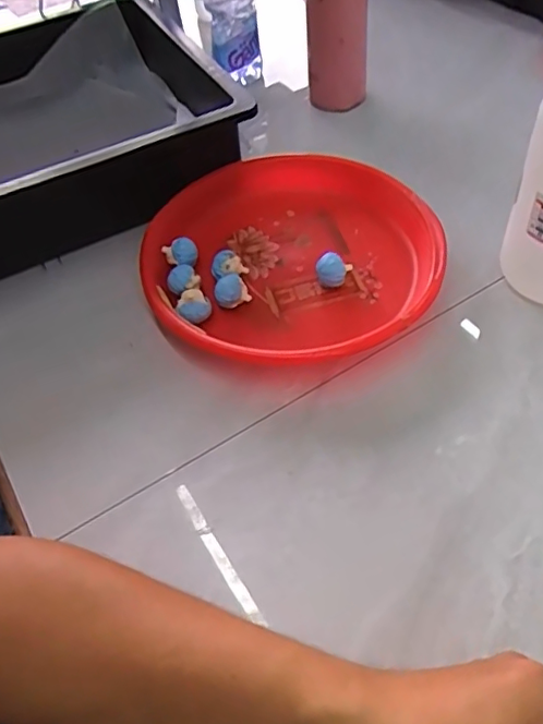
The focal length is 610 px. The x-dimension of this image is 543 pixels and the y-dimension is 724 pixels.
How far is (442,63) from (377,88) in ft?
0.353

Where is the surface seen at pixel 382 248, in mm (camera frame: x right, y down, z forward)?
(100, -103, 543)

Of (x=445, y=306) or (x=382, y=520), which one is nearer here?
(x=382, y=520)

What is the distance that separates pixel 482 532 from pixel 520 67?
59.6cm

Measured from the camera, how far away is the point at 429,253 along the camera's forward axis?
0.511 metres

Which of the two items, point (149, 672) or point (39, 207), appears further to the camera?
point (39, 207)

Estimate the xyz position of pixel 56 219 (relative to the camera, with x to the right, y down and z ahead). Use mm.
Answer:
(-189, -126, 543)

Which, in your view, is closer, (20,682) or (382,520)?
(20,682)

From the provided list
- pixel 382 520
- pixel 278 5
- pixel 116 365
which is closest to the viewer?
pixel 382 520

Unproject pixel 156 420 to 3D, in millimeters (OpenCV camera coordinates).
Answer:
(-87, 44, 469)

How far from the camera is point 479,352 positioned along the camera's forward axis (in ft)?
1.576

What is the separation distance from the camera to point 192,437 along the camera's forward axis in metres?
0.455

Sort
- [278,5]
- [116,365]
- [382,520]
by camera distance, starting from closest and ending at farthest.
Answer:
1. [382,520]
2. [116,365]
3. [278,5]

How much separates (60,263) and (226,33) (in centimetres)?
33.8

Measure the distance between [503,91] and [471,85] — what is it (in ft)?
0.127

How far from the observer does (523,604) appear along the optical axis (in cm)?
36.7

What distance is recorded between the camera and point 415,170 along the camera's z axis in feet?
2.183

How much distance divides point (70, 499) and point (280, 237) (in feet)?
0.967

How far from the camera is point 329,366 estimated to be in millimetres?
482

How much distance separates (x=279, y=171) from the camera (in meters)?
0.599

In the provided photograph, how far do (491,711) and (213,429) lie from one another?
256 millimetres

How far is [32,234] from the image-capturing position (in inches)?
21.45

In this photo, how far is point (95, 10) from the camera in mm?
682
